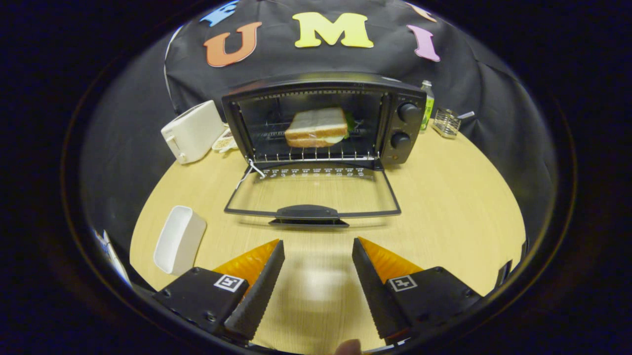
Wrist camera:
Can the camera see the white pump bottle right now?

nope

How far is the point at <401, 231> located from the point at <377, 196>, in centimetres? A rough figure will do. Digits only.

8

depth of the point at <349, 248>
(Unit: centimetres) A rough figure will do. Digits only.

20

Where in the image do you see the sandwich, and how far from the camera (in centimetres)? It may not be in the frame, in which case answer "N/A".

<316, 126>, 25 centimeters

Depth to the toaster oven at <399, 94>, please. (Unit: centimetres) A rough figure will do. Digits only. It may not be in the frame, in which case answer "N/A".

18

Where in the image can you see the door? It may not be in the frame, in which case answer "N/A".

<316, 193>

